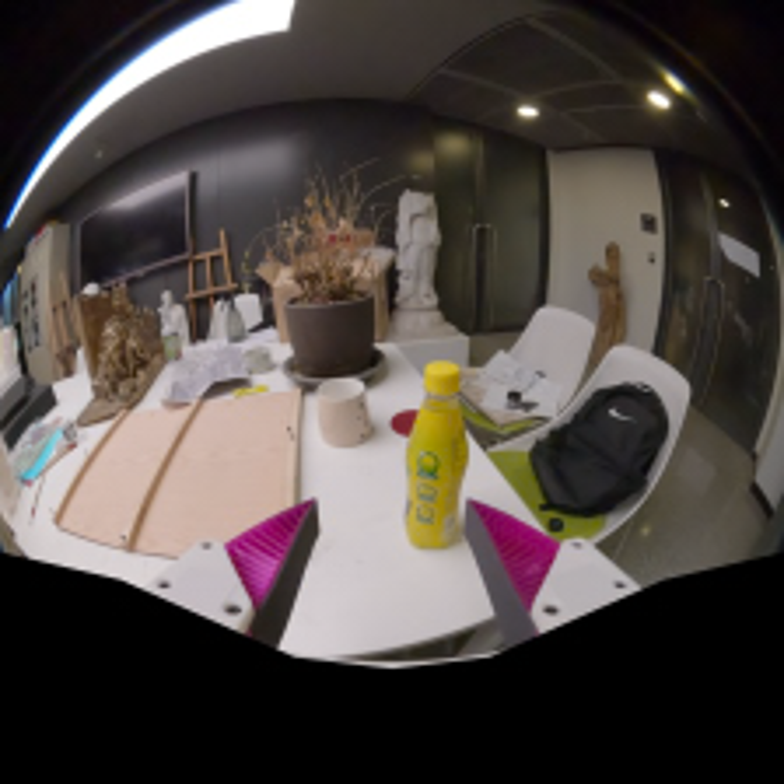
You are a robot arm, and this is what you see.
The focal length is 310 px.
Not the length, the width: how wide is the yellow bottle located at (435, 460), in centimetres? The yellow bottle located at (435, 460): about 5.7 cm.
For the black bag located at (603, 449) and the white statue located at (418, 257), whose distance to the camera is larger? The white statue is deeper.
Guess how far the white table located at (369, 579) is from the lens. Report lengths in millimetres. Roughly 302 mm.
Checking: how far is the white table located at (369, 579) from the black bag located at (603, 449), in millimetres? Around 706 mm, point to point.
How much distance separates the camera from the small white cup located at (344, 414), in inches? Close to 19.8 in.
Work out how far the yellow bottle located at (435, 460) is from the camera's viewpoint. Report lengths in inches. It's about 10.8 in away.
